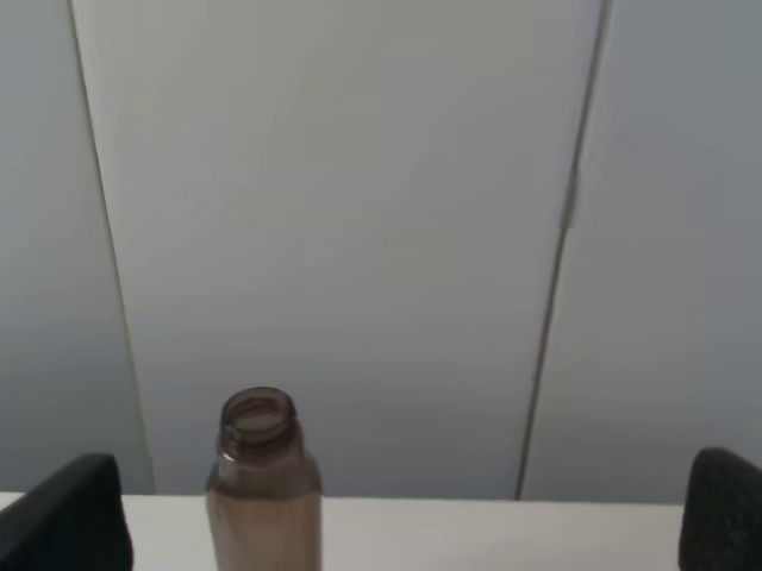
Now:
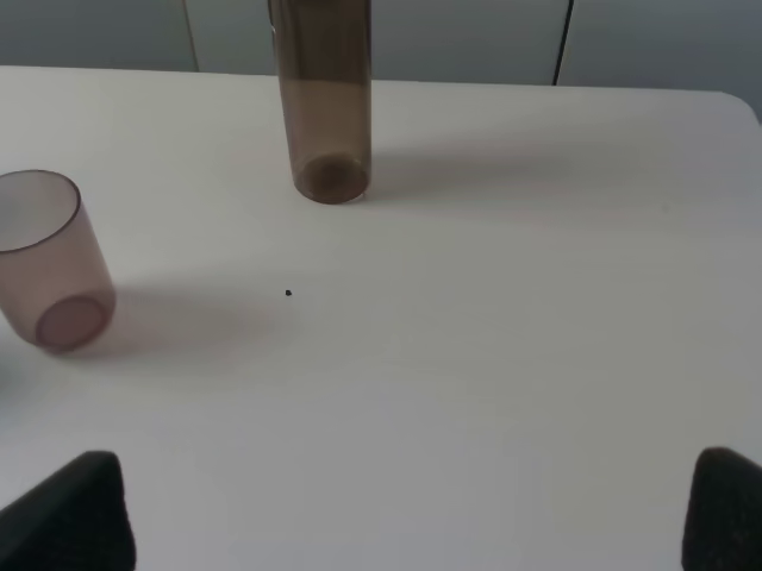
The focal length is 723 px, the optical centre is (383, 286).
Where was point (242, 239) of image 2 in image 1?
out of view
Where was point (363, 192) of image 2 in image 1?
out of view
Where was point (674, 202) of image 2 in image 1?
out of view
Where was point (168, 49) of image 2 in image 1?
[115, 445]
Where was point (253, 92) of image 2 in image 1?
[196, 523]
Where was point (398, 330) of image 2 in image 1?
out of view
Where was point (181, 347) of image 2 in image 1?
out of view
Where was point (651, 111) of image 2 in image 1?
[622, 540]
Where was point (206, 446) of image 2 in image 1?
out of view
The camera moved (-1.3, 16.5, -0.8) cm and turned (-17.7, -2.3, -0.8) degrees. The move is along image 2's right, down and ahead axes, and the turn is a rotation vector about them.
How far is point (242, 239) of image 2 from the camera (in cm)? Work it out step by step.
Same point in image 1: out of view, so can't triangulate
Estimated depth ≈ 49.7 cm
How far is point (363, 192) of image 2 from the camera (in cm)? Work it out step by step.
Same point in image 1: out of view, so can't triangulate
Estimated depth ≈ 53.3 cm
